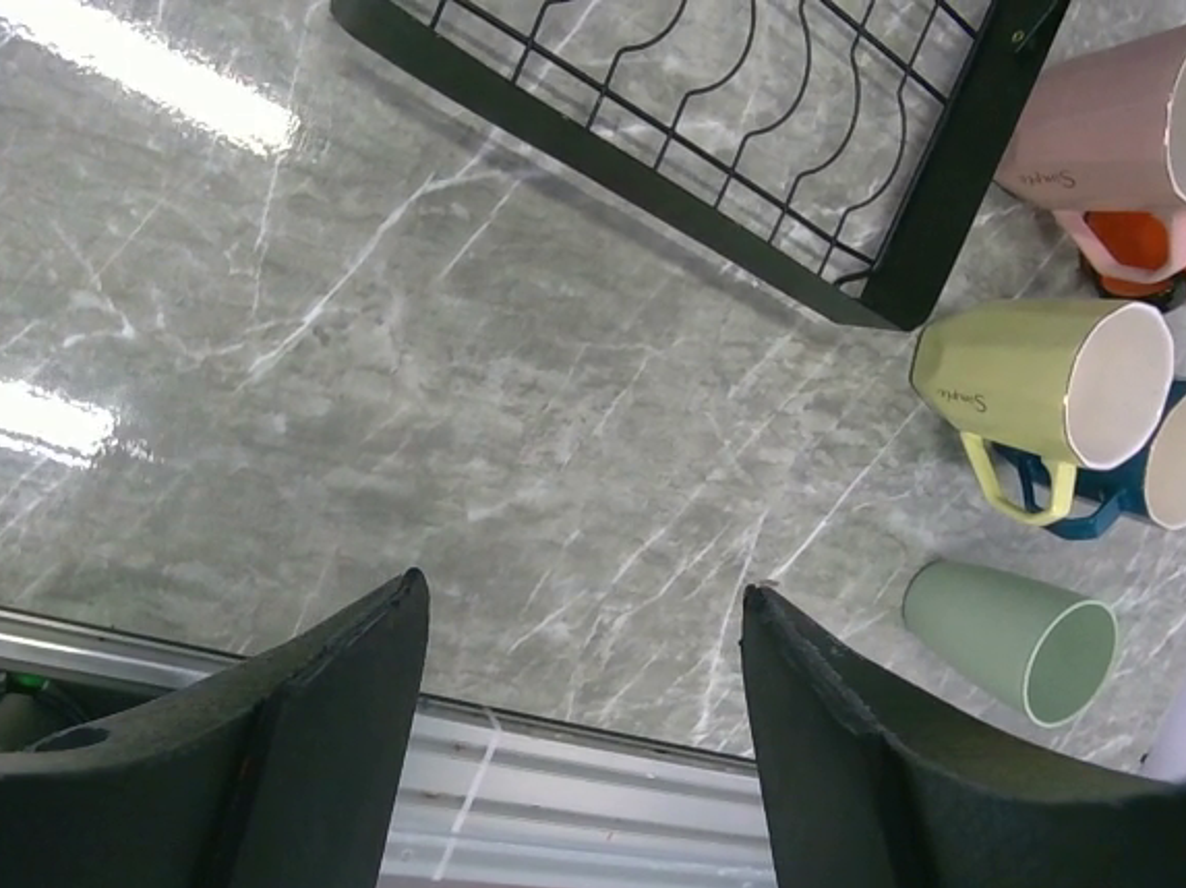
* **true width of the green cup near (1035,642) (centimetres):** 6.8
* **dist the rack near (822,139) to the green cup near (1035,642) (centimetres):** 28.9
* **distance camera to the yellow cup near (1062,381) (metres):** 0.379
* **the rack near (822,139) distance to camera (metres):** 0.414
